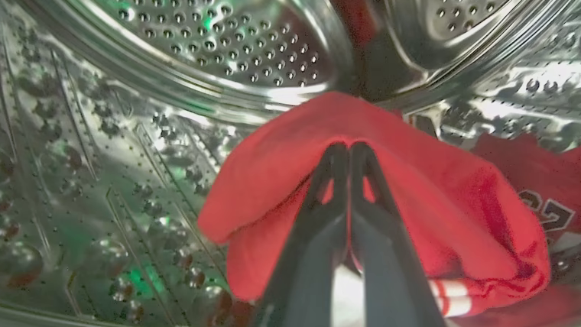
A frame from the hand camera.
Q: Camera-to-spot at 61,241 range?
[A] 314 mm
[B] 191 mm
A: [B] 191 mm
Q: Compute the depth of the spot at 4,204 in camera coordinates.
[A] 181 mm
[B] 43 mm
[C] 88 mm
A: [A] 181 mm
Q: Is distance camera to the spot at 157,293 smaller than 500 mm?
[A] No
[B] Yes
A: [B] Yes
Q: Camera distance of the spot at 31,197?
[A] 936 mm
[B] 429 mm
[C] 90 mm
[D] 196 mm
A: [D] 196 mm
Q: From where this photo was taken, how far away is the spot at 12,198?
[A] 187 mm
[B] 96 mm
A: [A] 187 mm
